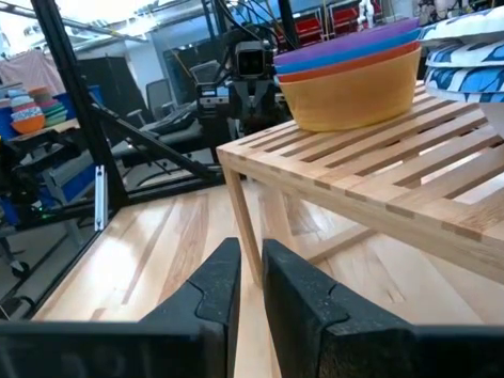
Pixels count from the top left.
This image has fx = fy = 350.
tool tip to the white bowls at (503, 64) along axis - 2.9 centimeters
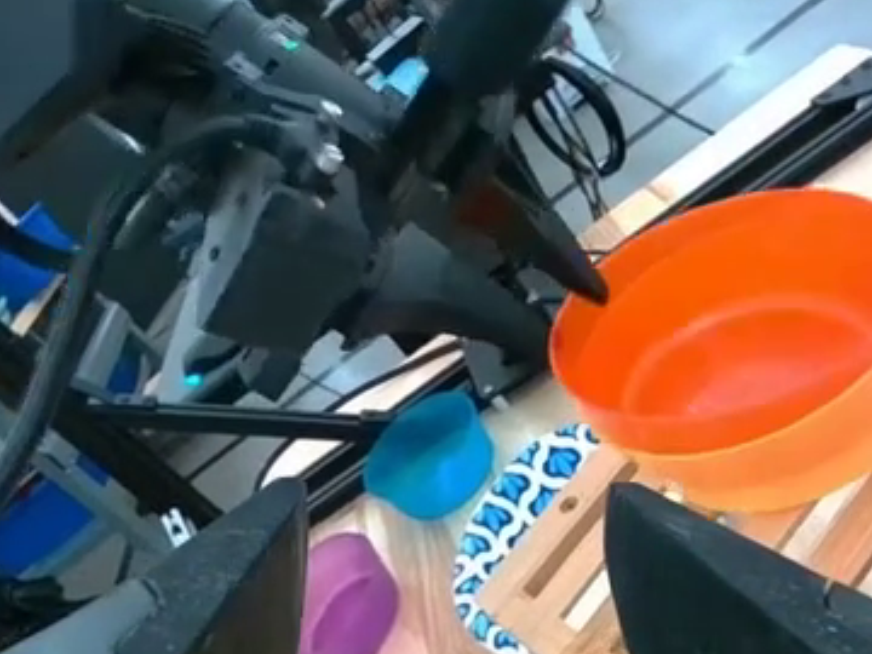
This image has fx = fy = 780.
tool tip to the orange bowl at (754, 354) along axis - 18.0 centimeters
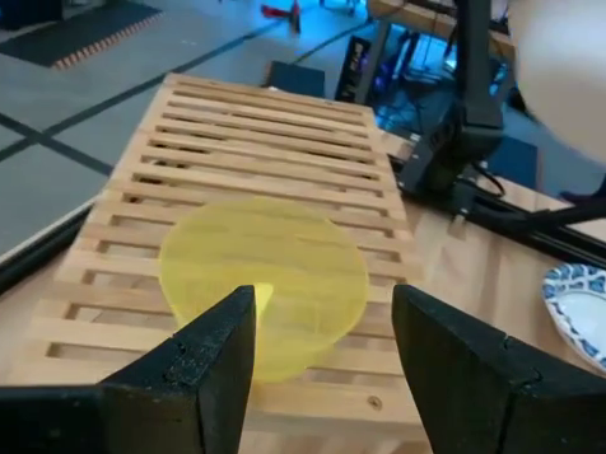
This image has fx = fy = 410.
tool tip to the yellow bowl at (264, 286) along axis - 11.3 centimeters
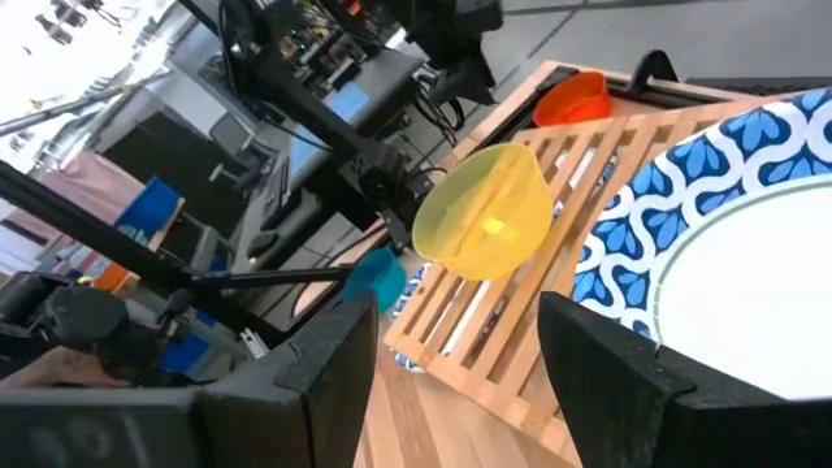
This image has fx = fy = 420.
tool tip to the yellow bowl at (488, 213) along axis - 25.5 centimeters
